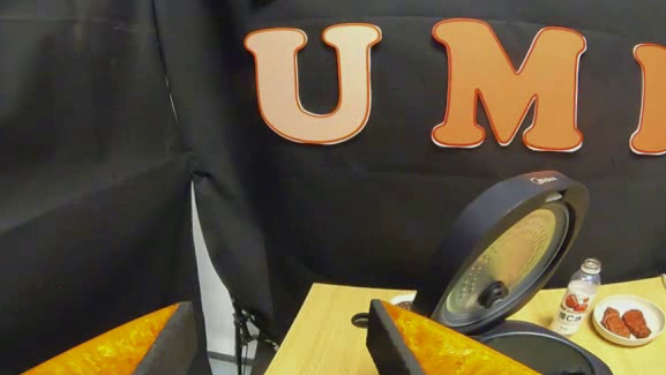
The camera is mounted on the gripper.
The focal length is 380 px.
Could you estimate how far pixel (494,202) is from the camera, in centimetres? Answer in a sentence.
Along the camera's viewing axis, pixel (494,202) is 33.0 centimetres out.

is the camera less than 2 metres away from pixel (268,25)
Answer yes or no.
Yes.

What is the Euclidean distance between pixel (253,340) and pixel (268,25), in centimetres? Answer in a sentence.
From pixel (253,340) to pixel (268,25) it is 121.9 centimetres.

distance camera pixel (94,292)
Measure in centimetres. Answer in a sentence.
The range from the camera to pixel (94,292) is 56.9 centimetres.

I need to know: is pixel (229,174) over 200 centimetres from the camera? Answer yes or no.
No.

